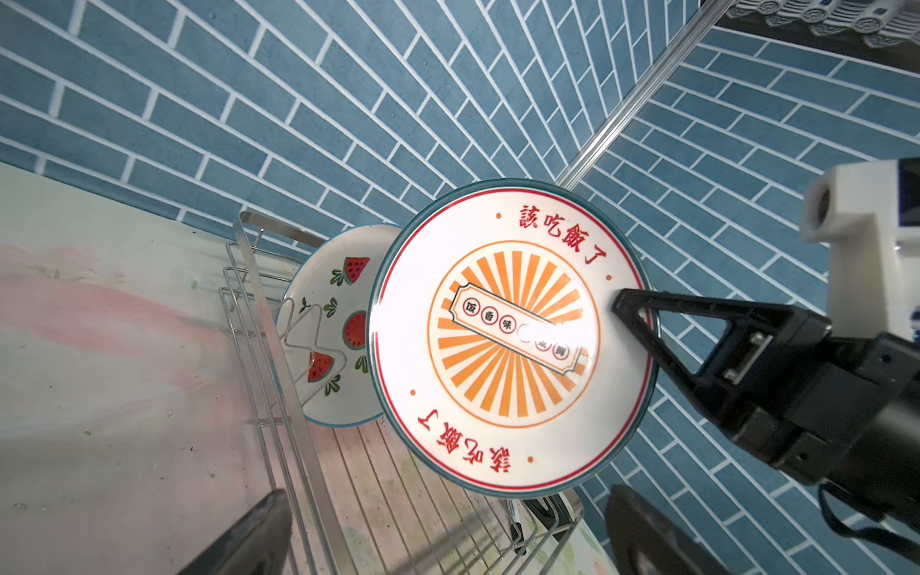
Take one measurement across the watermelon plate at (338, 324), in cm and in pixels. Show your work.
Real span ≈ 19.9 cm
Opposite edges: (323, 425), (342, 233)
Span in pixels = √((342 − 323)² + (425 − 233)²) = 193 px
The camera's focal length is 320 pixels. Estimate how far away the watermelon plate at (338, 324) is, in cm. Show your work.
Depth = focal length × real span / span in pixels = 320 × 19.9 / 193 = 33.0 cm
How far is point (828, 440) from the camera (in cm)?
13.1
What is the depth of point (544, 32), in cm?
54.4
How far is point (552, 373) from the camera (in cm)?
21.1
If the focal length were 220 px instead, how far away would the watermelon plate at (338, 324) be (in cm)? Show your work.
Depth = focal length × real span / span in pixels = 220 × 19.9 / 193 = 22.7 cm
